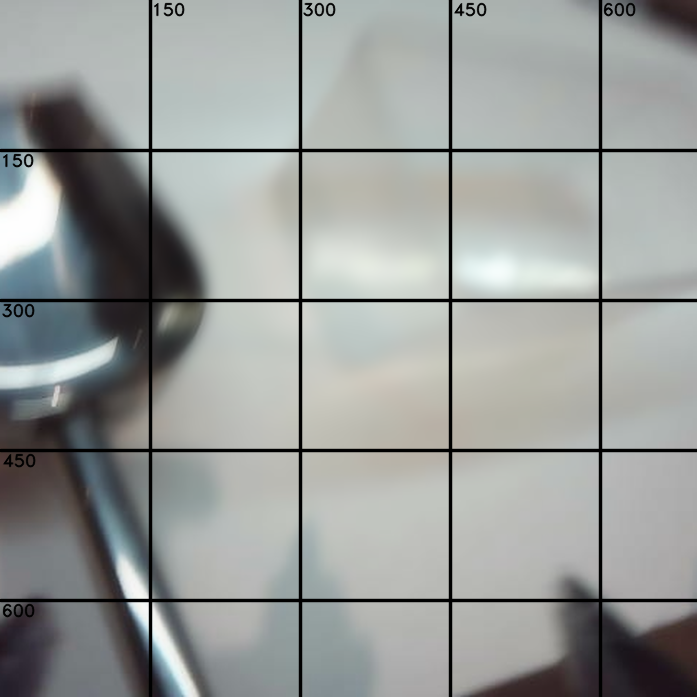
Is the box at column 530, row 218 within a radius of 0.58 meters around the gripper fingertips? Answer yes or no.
yes
